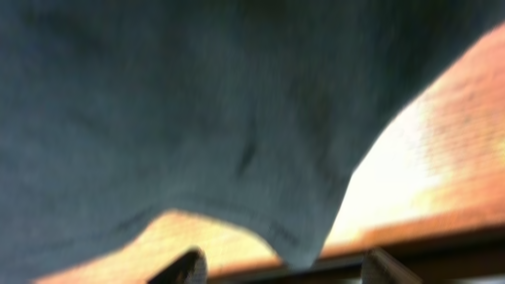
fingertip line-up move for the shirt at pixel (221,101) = Left by 2.1 cm, then up by 4.6 cm.
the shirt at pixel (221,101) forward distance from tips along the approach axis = 2.8 cm.
